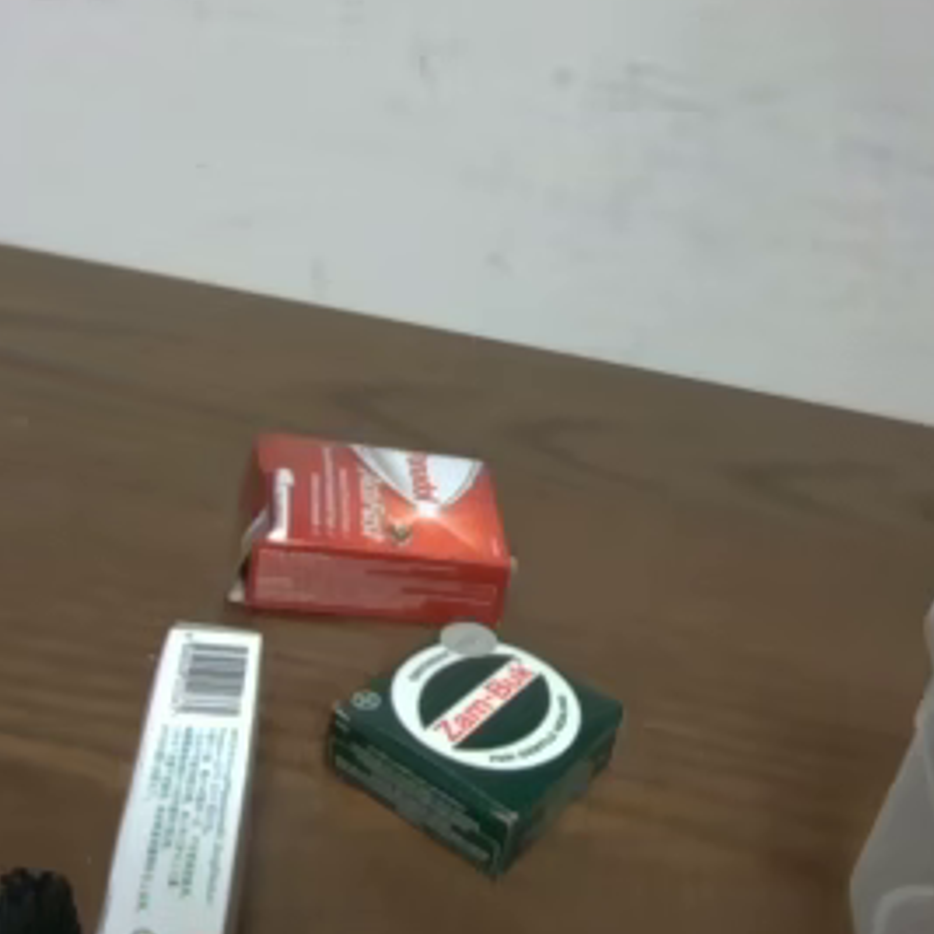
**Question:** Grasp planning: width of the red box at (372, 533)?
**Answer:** I'd estimate 87 mm.

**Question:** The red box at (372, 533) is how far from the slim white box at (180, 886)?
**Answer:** ~170 mm

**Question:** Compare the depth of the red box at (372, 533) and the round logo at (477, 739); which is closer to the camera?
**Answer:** The round logo, it seems.

